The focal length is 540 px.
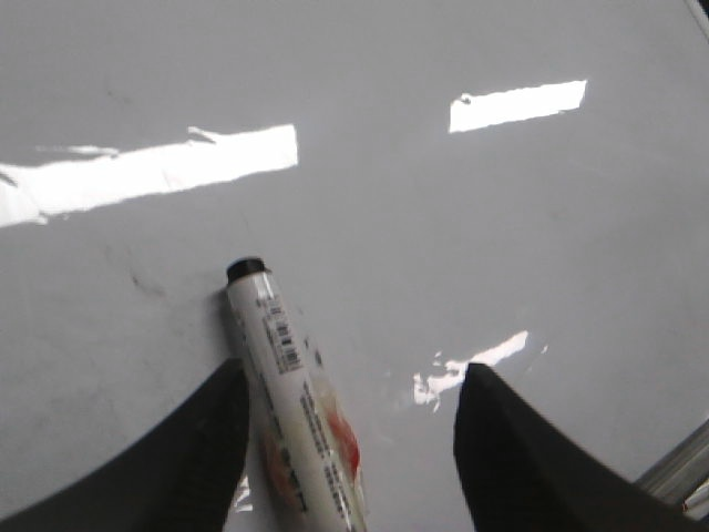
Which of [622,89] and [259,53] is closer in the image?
[259,53]

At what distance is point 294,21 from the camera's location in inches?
9.79

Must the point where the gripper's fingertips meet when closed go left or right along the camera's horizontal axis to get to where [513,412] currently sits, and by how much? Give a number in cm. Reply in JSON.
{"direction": "right", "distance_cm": 2.7}

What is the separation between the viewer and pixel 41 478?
14.9 centimetres

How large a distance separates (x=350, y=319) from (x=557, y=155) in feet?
0.57

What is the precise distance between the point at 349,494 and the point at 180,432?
4.50 inches

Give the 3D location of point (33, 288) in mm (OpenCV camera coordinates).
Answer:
(-95, 13, 163)

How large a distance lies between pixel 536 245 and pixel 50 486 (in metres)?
0.23

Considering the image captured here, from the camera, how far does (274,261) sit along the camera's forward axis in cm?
20.4

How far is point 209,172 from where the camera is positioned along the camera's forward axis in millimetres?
203

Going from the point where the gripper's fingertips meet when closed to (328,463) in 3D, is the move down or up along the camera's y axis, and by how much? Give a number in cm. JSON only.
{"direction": "down", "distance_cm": 3.8}

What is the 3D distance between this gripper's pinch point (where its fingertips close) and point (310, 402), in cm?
6.8

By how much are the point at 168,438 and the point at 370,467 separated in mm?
129

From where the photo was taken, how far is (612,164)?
0.34 meters

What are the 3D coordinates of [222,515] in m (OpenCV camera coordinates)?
(-0.023, 0.047, 0.095)

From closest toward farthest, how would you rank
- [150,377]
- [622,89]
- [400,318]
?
[150,377] < [400,318] < [622,89]

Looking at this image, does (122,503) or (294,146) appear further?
(294,146)

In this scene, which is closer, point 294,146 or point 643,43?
point 294,146

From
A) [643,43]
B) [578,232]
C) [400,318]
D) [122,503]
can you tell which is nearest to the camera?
[122,503]

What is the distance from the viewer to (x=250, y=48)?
9.13 inches

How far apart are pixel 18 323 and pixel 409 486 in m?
0.14

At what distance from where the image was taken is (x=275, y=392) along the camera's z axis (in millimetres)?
178

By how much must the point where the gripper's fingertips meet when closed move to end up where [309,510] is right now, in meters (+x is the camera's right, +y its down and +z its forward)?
(-0.014, 0.051, 0.057)

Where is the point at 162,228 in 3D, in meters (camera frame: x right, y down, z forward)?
(-0.066, -0.005, 0.188)

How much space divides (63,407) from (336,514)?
8.8 centimetres

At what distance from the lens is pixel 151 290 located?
0.18 meters

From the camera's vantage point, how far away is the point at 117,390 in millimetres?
164
